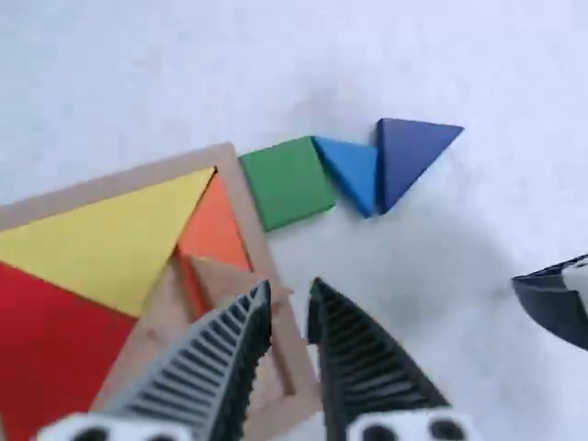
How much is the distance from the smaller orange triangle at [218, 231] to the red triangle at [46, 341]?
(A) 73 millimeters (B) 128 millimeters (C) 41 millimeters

A

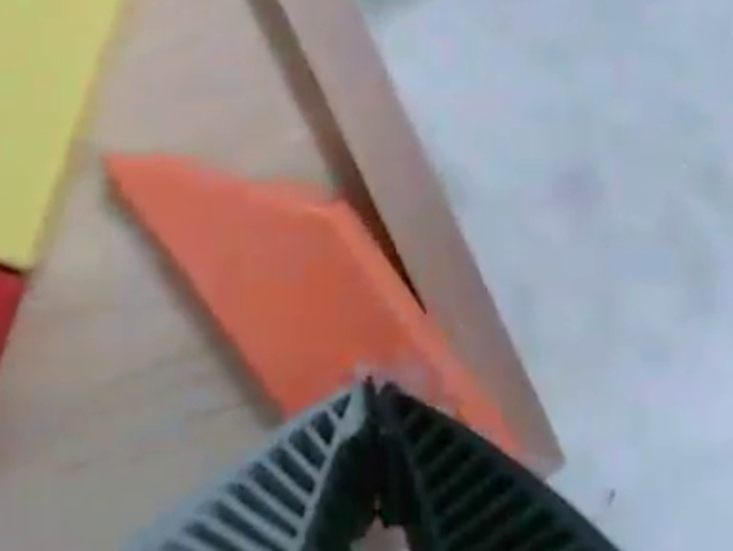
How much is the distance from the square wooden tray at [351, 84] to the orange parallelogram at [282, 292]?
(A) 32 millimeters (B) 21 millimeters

A

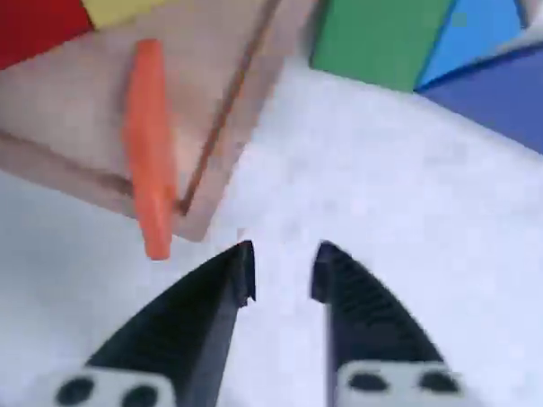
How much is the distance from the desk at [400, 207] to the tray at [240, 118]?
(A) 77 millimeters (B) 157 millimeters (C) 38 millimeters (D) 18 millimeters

A

